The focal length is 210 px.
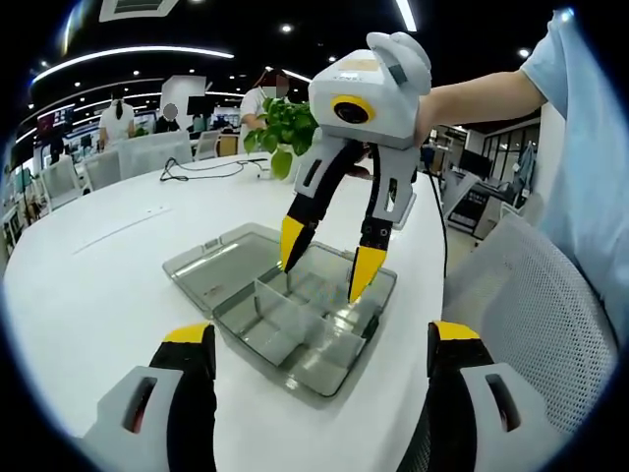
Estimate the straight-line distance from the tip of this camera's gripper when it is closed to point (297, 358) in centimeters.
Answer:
7.9

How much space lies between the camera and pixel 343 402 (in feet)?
0.428

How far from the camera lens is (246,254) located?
260mm

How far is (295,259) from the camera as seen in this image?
182 mm

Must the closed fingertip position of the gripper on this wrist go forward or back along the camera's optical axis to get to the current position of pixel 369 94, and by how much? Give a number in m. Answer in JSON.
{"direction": "back", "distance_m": 0.022}

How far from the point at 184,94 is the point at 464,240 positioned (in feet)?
21.171

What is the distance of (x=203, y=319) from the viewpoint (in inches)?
7.29

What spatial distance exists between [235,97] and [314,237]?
5979 millimetres

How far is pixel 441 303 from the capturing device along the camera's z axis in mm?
249

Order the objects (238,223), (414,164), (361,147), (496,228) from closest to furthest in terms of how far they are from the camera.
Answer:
(414,164)
(361,147)
(496,228)
(238,223)

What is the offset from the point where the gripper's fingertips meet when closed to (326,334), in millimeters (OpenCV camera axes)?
(3, 24, 42)

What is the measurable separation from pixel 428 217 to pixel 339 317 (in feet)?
1.574

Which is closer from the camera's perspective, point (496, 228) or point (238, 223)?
point (496, 228)

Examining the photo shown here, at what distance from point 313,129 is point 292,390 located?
2.119 feet

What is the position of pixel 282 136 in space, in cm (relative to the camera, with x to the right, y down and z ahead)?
(-11.5, -30.9, 59.2)

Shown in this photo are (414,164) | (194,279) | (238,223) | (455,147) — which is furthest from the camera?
(455,147)

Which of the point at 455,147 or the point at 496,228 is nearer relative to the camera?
the point at 496,228

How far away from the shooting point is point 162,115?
2.458 metres

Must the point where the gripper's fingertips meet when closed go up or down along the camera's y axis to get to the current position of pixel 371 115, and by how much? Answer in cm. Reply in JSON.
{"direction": "up", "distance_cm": 13.2}

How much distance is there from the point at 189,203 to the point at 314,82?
1.560 ft

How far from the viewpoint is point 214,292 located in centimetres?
18.7

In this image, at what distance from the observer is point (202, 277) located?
0.204m

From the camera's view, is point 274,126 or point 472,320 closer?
point 472,320

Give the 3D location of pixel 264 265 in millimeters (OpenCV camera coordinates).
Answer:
(-65, 37, 241)

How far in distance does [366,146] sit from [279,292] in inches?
7.03

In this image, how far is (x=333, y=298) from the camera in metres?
0.243

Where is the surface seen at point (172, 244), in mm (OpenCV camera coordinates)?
(-249, 16, 288)
